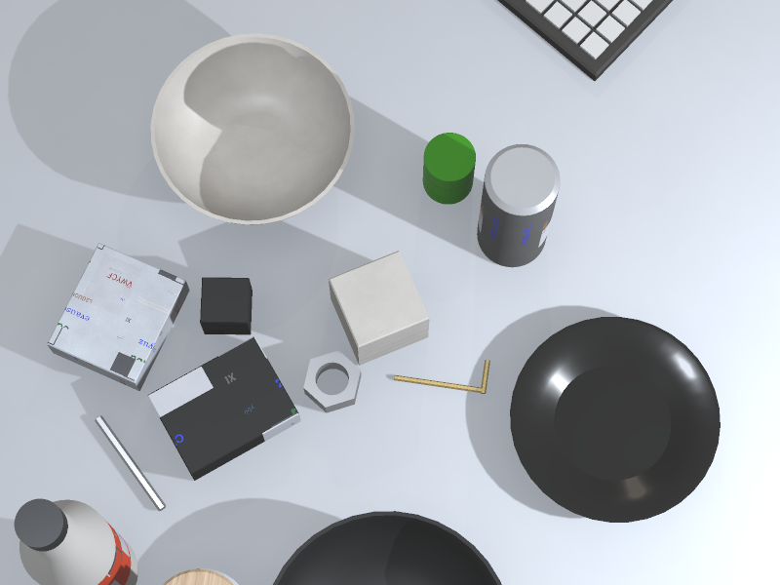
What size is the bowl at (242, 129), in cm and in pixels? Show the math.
True size ≈ 15.3 cm
Edge pixels: (151, 129), (354, 129)
Size in pixels = 354 - 151 = 203 px
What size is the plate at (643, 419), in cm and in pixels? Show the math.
True size ≈ 15.4 cm
Edge pixels: (510, 419), (720, 419)
Size in pixels = 720 - 510 = 210 px
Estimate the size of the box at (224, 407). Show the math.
True size ≈ 9.0 cm
Edge pixels: (170, 438), (278, 378)
Size in pixels = sqrt((278 - 170)^2 + (438 - 378)^2) = 124 px
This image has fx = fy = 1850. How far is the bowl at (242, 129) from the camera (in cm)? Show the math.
Distance from the camera = focal length * true size / size in pixels = 1850 * 15.3 / 203 = 139.4 cm
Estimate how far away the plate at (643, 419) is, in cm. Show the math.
Distance from the camera = focal length * true size / size in pixels = 1850 * 15.4 / 210 = 135.7 cm
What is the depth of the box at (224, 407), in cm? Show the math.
Distance from the camera = focal length * true size / size in pixels = 1850 * 9.0 / 124 = 134.3 cm
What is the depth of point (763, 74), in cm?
145.8
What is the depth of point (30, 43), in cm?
146.7
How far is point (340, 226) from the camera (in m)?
1.424
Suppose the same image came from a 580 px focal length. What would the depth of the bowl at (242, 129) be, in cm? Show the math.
Distance from the camera = focal length * true size / size in pixels = 580 * 15.3 / 203 = 43.7 cm
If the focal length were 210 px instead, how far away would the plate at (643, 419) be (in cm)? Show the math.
Distance from the camera = focal length * true size / size in pixels = 210 * 15.4 / 210 = 15.4 cm
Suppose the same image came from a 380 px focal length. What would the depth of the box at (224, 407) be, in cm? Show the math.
Distance from the camera = focal length * true size / size in pixels = 380 * 9.0 / 124 = 27.6 cm
